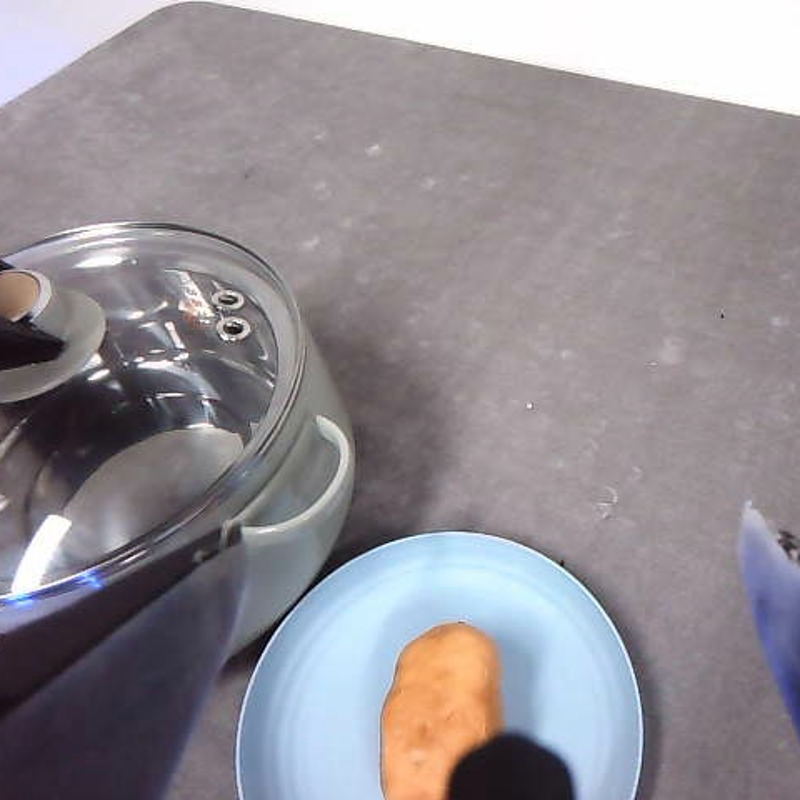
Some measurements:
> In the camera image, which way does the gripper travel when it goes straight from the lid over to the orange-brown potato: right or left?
Right
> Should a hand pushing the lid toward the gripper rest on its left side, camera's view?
Yes
